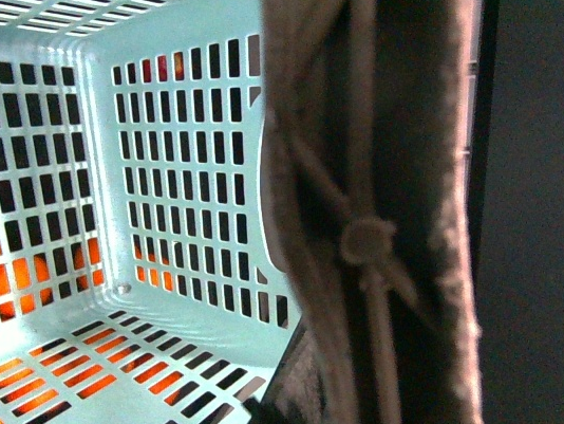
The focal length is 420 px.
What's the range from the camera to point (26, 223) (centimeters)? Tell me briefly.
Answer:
Point (26, 223) sits about 30.2 centimeters away.
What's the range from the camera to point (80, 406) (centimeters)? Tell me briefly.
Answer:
Point (80, 406) sits about 25.3 centimeters away.
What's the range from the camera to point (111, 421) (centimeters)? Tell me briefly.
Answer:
Point (111, 421) sits about 24.2 centimeters away.
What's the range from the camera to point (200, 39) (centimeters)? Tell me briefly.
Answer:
Point (200, 39) sits about 27.3 centimeters away.
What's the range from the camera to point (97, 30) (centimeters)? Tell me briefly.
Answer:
Point (97, 30) sits about 29.2 centimeters away.
